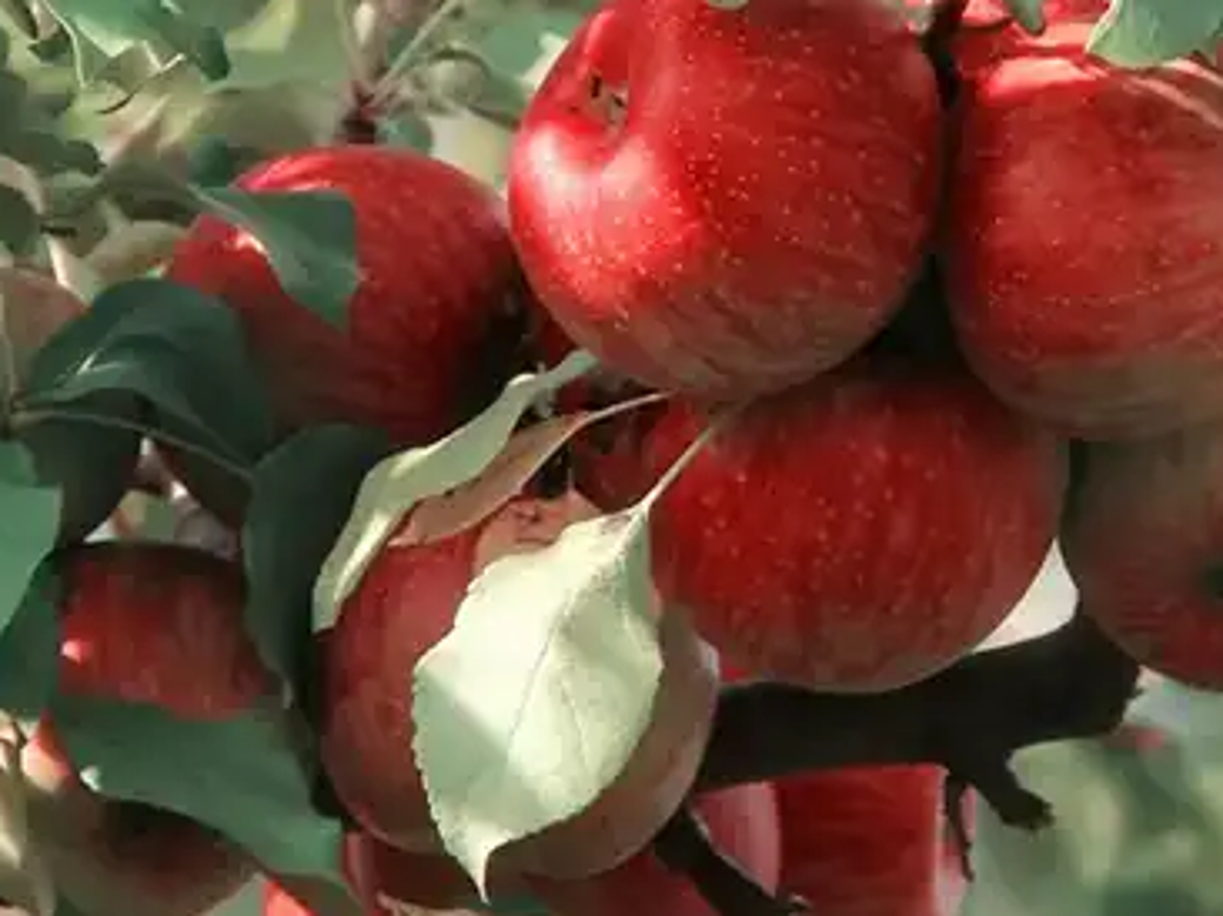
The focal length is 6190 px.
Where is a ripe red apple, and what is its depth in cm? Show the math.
Position in the image: (847, 523)
Opposite edges: (586, 493), (1054, 509)
Size in the image = sqrt((1054 - 586)^2 + (509 - 493)^2) = 468 px
Real size: about 7.8 cm
Distance from the camera = focal length * real size / size in the image = 6190 * 7.8 / 468 = 103.2 cm
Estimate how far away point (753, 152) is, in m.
0.988
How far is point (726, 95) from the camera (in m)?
0.997
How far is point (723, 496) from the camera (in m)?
1.030
